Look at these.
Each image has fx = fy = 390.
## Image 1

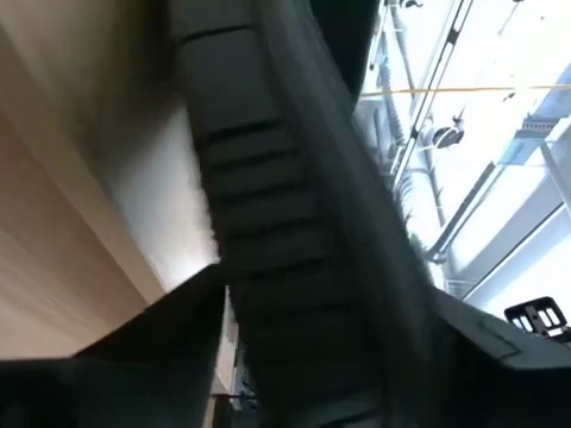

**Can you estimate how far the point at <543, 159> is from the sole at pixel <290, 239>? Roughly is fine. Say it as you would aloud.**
thirteen feet

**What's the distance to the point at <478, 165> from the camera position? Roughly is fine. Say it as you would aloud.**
twelve feet

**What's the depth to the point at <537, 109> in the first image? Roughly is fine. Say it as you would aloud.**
ten feet

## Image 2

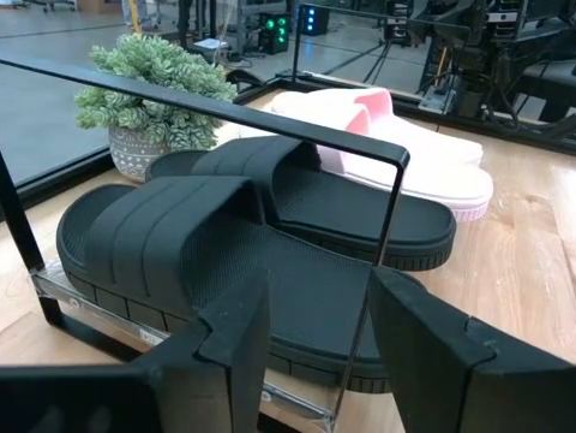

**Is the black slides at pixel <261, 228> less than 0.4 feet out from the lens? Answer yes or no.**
no

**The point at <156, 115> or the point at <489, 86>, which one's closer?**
the point at <156, 115>

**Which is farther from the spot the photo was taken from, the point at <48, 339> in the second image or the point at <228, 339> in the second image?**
the point at <48, 339> in the second image

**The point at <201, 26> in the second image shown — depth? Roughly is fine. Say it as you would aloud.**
fifteen feet

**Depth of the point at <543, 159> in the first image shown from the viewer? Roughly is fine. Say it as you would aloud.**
eleven feet

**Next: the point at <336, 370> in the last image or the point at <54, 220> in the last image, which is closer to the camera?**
the point at <336, 370> in the last image

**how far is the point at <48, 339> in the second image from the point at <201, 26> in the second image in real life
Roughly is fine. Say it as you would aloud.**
seventeen feet

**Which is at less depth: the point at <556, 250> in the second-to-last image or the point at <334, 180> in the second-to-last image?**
the point at <334, 180> in the second-to-last image

